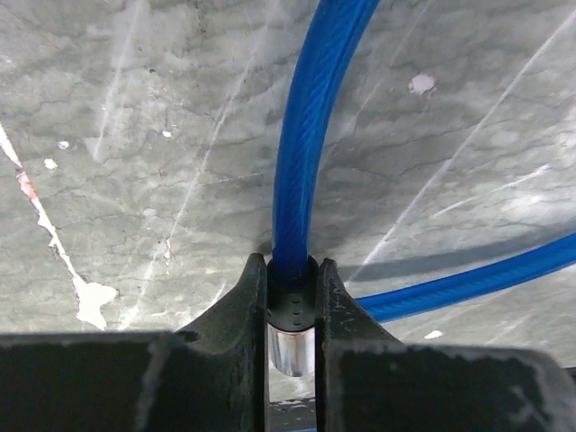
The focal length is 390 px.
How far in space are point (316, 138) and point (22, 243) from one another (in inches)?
4.33

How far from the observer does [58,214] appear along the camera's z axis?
0.437ft

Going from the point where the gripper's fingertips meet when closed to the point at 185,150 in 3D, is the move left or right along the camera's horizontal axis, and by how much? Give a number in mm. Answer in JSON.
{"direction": "left", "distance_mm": 36}

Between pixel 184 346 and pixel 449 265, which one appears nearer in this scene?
pixel 184 346

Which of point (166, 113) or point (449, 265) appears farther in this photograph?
point (449, 265)

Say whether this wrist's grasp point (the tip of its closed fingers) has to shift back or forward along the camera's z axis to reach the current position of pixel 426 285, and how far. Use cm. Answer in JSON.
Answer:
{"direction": "forward", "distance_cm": 2.1}

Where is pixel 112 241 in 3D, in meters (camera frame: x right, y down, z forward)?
(-0.063, 0.009, 0.144)

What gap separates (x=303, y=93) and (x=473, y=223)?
0.098 m

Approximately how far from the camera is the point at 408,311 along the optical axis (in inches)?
6.68

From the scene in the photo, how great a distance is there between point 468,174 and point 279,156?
2.84 inches

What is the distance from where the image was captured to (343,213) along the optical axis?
0.145m

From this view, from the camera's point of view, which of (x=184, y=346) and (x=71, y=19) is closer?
(x=184, y=346)

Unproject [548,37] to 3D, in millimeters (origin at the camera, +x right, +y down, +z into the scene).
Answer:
(74, -51, 105)

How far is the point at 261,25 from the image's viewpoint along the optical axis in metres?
0.097

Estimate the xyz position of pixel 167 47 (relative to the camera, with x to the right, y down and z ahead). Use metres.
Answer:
(-0.030, -0.042, 0.099)

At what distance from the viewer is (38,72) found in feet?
0.332

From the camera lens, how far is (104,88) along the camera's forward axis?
0.345 feet

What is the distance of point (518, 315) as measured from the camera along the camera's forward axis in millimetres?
217

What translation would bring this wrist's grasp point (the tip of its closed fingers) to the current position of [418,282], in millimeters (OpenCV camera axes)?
(58, 13, 33)

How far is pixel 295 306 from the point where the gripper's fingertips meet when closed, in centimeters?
5.5

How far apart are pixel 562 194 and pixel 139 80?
6.28 inches

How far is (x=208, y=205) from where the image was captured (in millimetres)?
136

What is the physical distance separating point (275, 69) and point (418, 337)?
178 mm

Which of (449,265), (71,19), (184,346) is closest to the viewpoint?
(184,346)

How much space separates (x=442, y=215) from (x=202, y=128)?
9.7 centimetres

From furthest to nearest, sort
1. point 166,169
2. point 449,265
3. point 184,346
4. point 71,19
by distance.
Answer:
point 449,265
point 166,169
point 71,19
point 184,346

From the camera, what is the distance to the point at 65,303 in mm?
166
